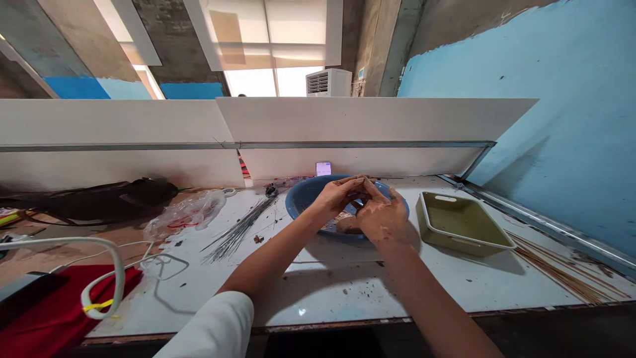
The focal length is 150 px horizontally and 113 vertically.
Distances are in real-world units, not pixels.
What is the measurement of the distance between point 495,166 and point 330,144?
1.090 m

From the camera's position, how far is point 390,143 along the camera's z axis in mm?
729

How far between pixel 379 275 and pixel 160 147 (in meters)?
1.072

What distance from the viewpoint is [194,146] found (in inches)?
27.79

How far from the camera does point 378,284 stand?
0.369 meters

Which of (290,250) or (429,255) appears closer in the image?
(290,250)

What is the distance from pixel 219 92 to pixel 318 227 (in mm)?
4801

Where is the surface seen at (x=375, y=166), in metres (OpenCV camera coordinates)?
(0.359, -0.098, 0.910)

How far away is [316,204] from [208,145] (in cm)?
67.2

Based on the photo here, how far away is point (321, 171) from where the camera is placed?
0.830 m

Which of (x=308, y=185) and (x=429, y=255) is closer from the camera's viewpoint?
(x=429, y=255)

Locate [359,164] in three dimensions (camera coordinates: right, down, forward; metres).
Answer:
(0.261, -0.113, 0.900)

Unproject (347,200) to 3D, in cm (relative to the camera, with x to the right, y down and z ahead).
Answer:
(8.1, 7.2, 38.1)

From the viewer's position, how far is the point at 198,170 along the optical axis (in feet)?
2.578

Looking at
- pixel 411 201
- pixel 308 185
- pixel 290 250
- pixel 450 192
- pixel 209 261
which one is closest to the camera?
pixel 290 250

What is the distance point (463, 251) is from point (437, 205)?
0.729 ft

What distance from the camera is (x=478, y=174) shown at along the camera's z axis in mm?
1087

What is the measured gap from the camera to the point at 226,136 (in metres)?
0.677

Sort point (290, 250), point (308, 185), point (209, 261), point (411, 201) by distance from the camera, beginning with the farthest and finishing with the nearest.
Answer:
point (411, 201), point (308, 185), point (209, 261), point (290, 250)

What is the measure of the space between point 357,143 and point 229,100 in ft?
1.944

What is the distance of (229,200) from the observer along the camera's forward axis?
0.723 meters

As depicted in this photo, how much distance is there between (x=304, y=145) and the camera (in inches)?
27.01

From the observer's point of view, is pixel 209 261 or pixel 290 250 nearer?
pixel 290 250
